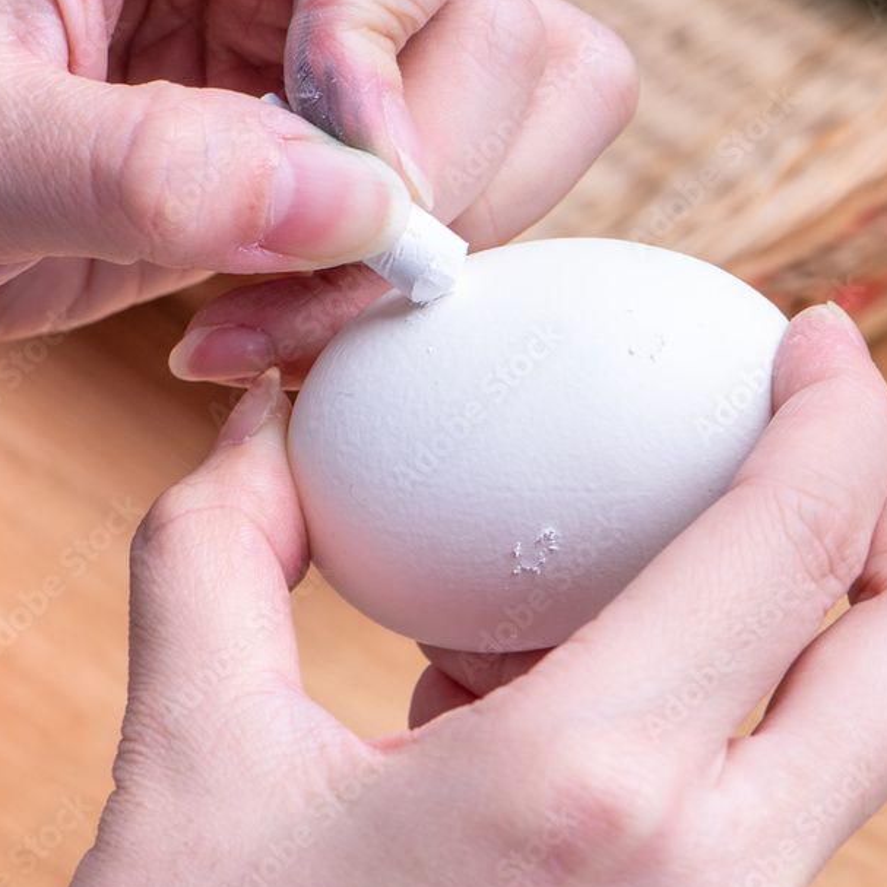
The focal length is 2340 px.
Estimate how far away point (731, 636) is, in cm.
21.5
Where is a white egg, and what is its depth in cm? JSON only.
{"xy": [526, 437], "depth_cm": 24.5}
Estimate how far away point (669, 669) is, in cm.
21.3
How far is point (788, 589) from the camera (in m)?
0.219
